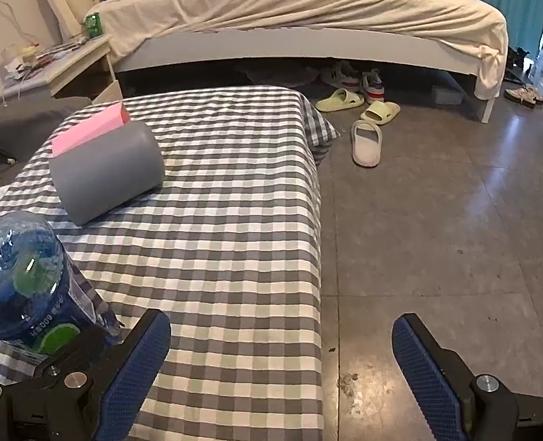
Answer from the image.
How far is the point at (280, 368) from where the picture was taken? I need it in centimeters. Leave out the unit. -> 18.7
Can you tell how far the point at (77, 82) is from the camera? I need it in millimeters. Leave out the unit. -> 1079
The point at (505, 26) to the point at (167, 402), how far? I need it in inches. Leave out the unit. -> 66.3
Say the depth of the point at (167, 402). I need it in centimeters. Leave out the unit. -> 17.2
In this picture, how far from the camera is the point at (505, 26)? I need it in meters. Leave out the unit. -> 0.975
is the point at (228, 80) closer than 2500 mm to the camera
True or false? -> true
